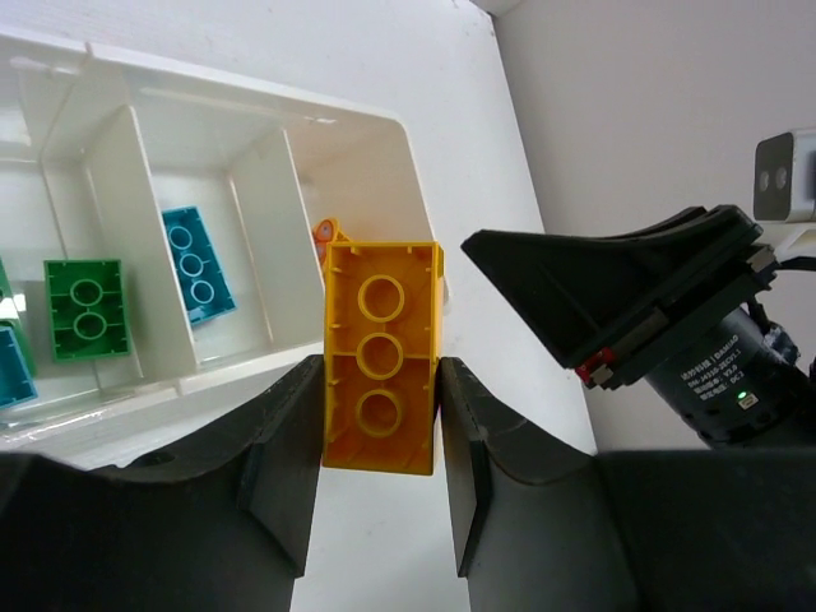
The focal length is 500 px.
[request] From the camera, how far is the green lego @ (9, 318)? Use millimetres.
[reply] ~223 mm
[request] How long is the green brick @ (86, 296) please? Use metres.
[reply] ~0.047 m
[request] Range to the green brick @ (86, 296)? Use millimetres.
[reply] ~235 mm
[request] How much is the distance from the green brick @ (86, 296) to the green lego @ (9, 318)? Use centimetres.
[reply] ~3.1 cm
